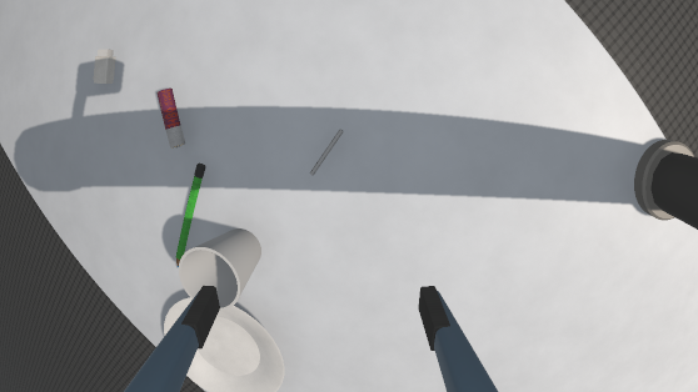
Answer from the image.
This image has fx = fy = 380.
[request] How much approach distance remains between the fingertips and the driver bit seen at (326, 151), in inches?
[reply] About 9.9 inches.
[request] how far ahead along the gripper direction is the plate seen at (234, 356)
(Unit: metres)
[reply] About 0.251 metres.
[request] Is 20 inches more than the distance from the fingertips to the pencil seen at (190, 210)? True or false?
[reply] True.
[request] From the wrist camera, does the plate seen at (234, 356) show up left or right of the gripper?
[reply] Left.
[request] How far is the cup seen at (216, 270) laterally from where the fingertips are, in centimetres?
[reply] 13.2 centimetres left.
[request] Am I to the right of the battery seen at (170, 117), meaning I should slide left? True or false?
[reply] True.
